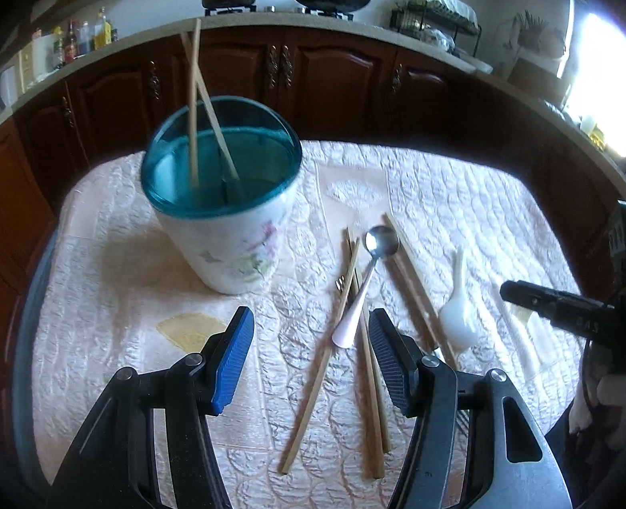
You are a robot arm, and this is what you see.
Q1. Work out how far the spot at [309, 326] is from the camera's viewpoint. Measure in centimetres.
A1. 20.7 cm or so.

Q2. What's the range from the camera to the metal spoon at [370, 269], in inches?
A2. Depth: 10.0 in.

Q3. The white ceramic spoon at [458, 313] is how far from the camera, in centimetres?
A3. Around 22.8 cm.

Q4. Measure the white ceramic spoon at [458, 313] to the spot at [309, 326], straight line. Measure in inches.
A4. Roughly 6.3 in in a straight line.

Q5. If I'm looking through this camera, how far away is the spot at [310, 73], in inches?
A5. Approximately 25.6 in.

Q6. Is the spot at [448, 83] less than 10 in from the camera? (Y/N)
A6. N

